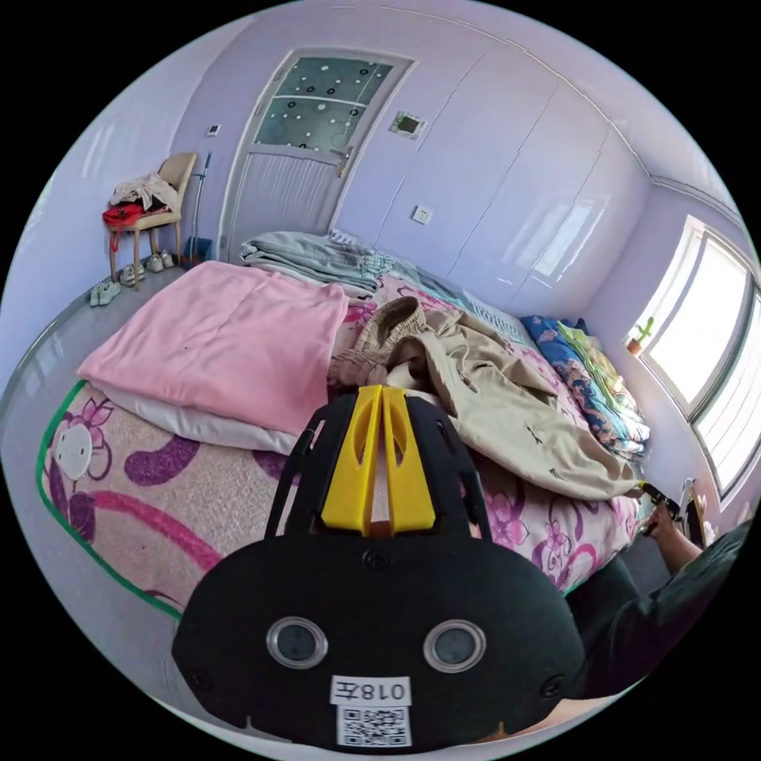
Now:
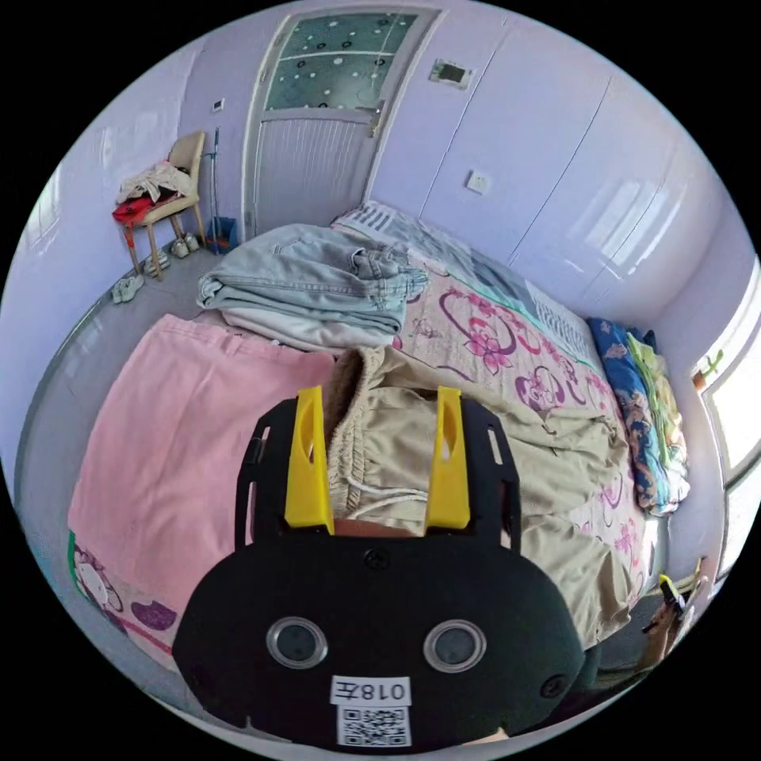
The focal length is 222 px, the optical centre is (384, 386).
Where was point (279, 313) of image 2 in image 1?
[298, 272]
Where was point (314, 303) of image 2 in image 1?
[323, 267]
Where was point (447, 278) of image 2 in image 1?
[401, 280]
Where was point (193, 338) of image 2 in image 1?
[244, 270]
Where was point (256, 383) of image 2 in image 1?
[296, 292]
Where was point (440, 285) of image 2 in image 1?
[396, 283]
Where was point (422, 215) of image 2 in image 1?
[376, 242]
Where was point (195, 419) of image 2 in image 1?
[255, 299]
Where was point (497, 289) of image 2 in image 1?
[439, 292]
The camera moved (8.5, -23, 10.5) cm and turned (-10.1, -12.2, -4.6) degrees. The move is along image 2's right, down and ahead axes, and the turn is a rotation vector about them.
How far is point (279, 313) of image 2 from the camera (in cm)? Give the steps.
Same point in image 1: (298, 272)
Lens distortion: too large to triangulate
Depth ~ 30.9 cm
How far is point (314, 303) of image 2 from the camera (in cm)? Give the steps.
Same point in image 1: (323, 267)
Lens distortion: too large to triangulate
Depth ~ 31.2 cm
